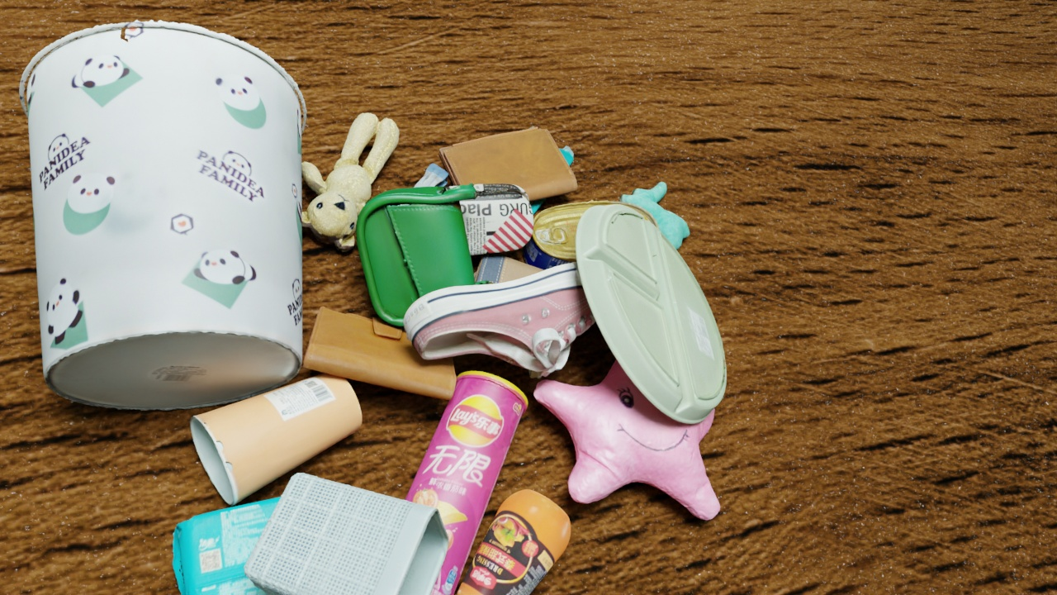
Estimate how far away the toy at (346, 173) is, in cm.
79.0
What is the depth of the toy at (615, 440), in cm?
72.1
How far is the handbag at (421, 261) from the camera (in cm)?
71.9
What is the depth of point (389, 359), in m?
0.677
